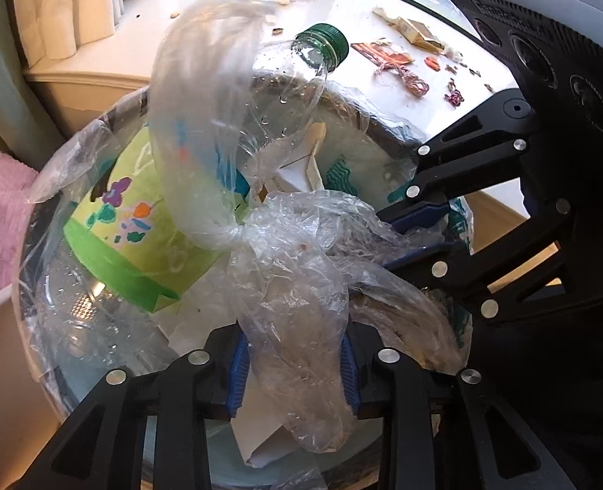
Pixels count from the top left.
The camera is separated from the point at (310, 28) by 13.5 centimetres.
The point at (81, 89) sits 29.8 centimetres from the camera.
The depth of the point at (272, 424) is 9.2 centimetres.
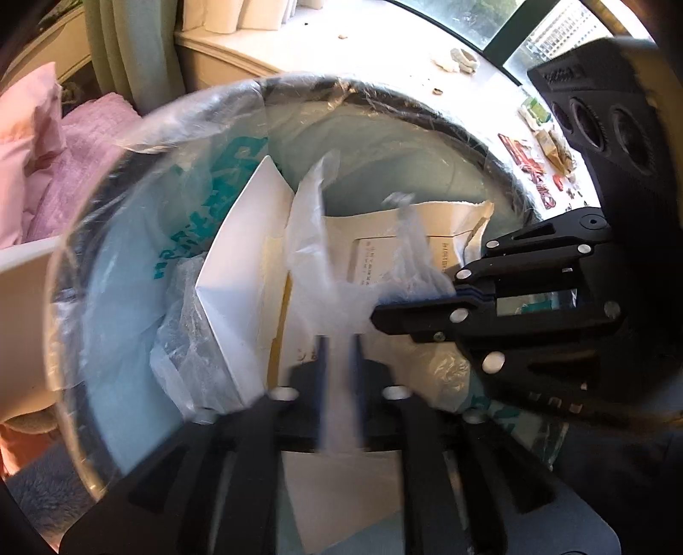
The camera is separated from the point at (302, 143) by 12.9 centimetres.
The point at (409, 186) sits 15.6 centimetres from the camera.
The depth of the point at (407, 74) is 31.4 centimetres.
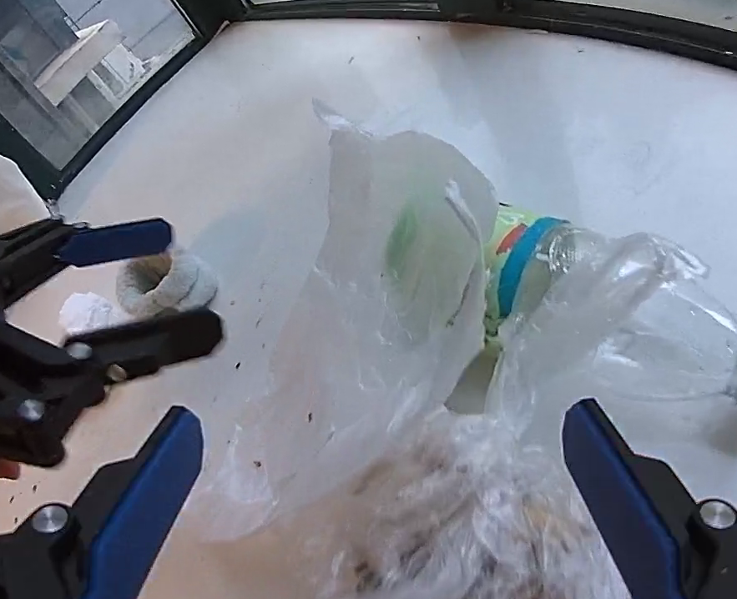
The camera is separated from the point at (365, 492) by 16.5 centimetres.
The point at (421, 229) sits 21.5 centimetres from the camera.
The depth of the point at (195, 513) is 27.3 centimetres.
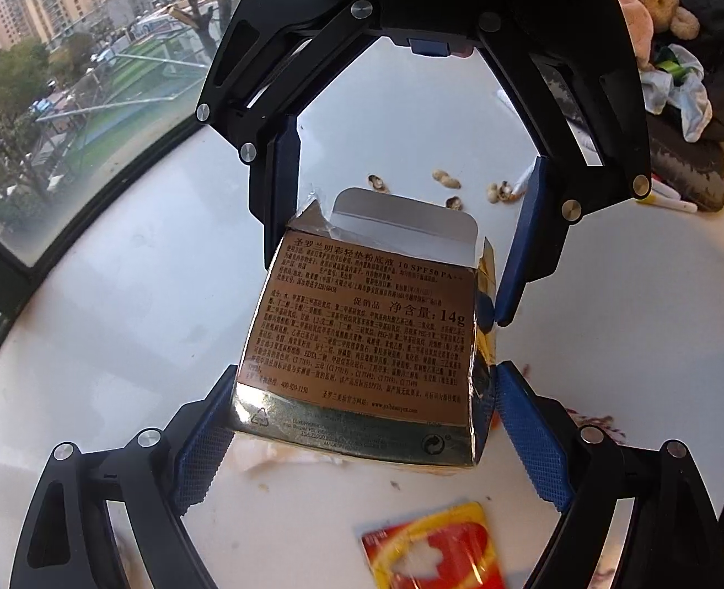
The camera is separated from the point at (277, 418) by 9.4 centimetres.
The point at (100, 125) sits 29.3 centimetres from the camera.
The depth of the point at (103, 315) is 27.8 centimetres.
